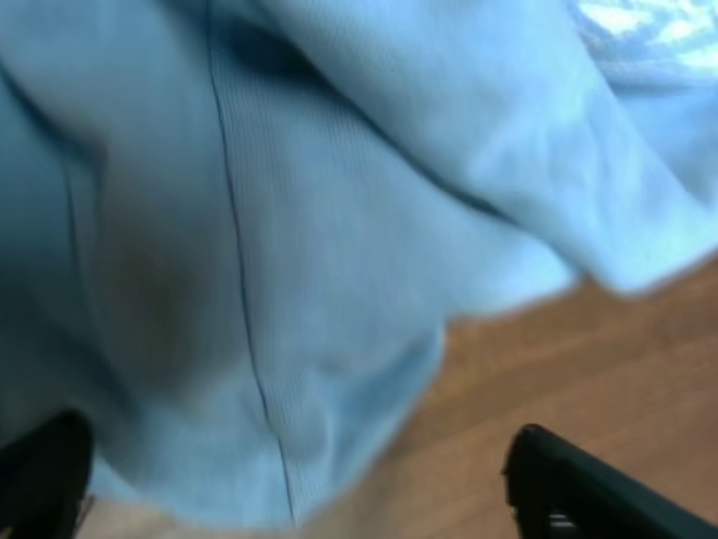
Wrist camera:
gap fingertips the blue fabric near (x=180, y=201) ... 5.2 centimeters
